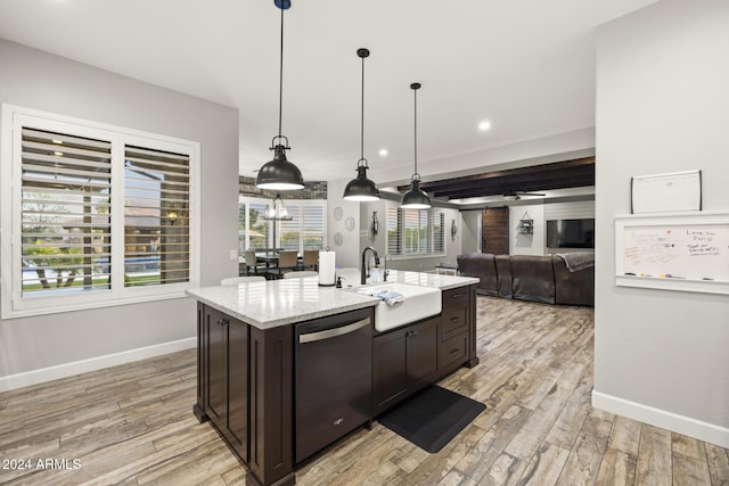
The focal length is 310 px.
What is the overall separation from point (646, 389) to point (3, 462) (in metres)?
4.10

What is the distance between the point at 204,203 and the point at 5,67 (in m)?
1.82

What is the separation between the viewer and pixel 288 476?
1.65m

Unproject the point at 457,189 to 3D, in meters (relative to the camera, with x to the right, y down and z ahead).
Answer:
(2.49, -1.43, 8.40)

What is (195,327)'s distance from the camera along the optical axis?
3.70 m

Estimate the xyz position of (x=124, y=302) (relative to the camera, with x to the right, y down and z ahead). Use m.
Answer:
(-2.42, 0.60, 3.17)

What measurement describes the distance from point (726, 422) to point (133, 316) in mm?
4811

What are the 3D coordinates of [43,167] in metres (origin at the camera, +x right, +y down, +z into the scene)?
(-2.81, -0.66, 2.74)

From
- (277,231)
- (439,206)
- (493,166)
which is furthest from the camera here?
(439,206)

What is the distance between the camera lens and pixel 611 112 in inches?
90.0

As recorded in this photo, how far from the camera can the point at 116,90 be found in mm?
3102

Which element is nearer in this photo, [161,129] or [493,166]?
[161,129]

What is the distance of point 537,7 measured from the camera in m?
2.18

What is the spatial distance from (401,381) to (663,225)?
2081 mm

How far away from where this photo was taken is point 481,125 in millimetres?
4426

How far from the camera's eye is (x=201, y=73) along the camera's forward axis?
3.07 m

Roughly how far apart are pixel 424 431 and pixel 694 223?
2185mm

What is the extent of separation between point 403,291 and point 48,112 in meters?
3.51

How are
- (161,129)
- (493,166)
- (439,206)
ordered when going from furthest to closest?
(439,206) > (493,166) > (161,129)

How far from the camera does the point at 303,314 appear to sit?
166 cm

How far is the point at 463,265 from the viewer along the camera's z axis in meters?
7.27

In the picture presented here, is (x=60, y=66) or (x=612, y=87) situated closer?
(x=612, y=87)

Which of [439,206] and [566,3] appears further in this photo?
[439,206]
